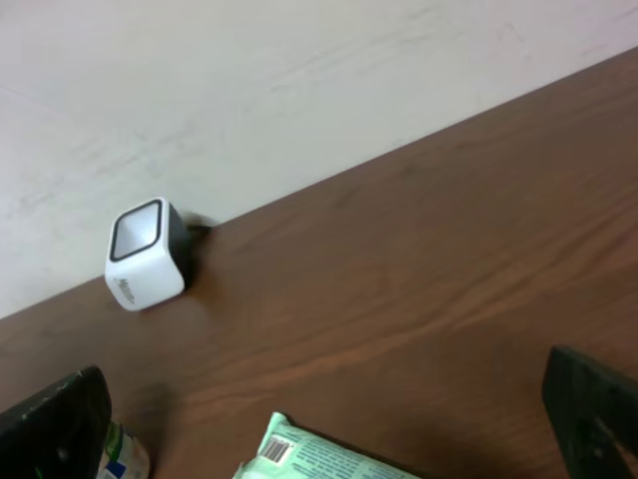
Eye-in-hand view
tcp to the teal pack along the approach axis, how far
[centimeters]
10 cm.
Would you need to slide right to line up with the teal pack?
No.
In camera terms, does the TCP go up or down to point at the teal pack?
Down.
